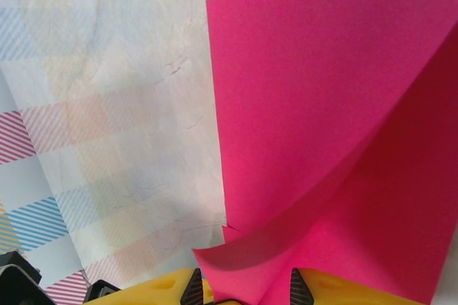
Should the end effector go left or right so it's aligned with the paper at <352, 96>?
right
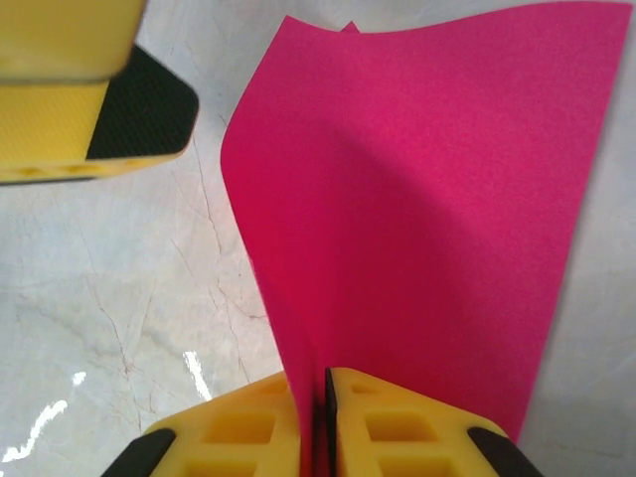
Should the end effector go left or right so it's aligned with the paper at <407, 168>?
right
